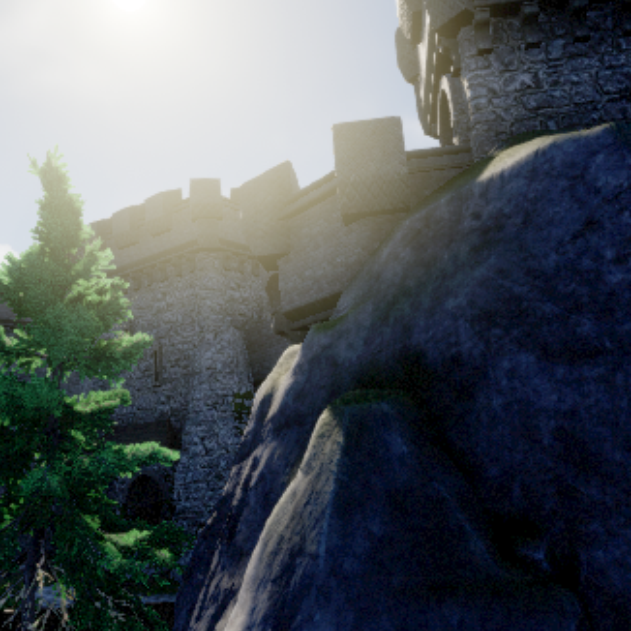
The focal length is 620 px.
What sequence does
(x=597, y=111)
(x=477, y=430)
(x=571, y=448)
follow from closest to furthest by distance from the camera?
1. (x=571, y=448)
2. (x=477, y=430)
3. (x=597, y=111)

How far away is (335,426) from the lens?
7.81m

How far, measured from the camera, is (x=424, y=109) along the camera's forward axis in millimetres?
17227

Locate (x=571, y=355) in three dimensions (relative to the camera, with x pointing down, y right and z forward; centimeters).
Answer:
(49, 318, 746)

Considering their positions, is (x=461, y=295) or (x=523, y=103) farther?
(x=523, y=103)

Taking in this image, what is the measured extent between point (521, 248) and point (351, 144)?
4.59m

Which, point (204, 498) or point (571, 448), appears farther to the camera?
point (204, 498)

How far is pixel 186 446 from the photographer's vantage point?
27.0 metres

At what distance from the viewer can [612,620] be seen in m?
5.93

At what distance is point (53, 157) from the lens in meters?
13.8

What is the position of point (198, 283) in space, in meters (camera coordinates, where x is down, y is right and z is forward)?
(-1.46, -5.30, 28.81)

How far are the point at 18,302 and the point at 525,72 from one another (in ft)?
37.2

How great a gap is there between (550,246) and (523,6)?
6.84 meters

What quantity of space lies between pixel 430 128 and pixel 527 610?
46.3ft

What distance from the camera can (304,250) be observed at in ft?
45.3

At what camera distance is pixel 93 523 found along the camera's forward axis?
1165 cm

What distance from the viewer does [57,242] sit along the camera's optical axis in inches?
505

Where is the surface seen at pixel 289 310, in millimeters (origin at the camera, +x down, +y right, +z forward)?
(-108, -562, 14120)

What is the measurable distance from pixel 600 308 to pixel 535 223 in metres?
1.87

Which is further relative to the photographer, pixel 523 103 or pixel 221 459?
pixel 221 459

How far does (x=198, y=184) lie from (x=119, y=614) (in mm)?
20642

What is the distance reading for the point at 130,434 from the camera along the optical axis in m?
29.8

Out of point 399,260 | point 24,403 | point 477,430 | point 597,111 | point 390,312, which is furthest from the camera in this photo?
point 597,111
